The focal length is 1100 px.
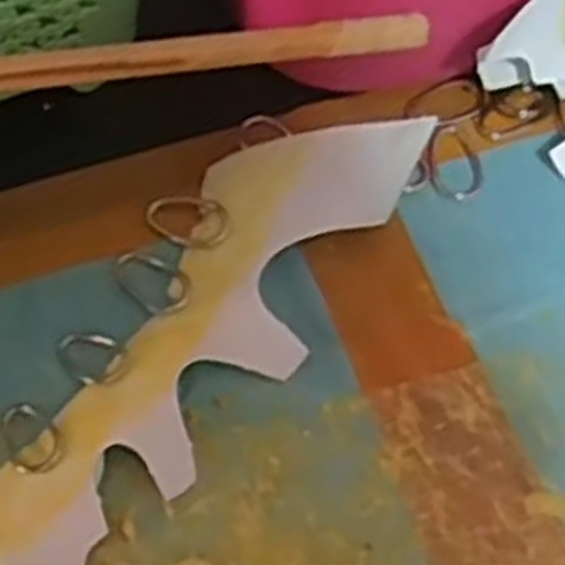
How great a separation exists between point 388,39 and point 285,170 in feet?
0.385

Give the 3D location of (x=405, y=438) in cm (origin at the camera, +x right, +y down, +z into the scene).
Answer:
(4.3, 5.5, 39.0)

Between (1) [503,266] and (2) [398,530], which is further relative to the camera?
(1) [503,266]

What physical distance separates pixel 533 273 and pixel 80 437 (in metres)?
0.183

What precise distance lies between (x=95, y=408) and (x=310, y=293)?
92 millimetres

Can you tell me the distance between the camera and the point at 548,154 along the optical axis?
1.459ft

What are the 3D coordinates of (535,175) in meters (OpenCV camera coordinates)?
(0.100, -0.043, 0.447)

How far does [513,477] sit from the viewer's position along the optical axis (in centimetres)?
38.7

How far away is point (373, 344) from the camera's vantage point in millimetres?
407

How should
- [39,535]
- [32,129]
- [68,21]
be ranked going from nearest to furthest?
[39,535]
[68,21]
[32,129]

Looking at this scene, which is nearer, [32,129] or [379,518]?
[379,518]

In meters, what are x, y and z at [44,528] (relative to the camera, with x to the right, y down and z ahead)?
(-0.080, 0.083, 0.363)

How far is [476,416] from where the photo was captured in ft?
1.300

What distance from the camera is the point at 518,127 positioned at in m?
0.458

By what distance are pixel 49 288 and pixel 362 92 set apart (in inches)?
5.98

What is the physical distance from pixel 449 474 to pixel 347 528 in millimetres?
41

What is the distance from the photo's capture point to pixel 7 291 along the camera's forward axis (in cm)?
41.0

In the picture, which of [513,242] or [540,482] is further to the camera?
[513,242]

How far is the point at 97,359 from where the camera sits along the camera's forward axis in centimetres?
39.8

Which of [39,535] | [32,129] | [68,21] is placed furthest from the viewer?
[32,129]

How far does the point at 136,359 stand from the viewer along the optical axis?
0.391 meters

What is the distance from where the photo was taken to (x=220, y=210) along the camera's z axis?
1.395 ft

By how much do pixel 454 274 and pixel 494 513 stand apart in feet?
0.308
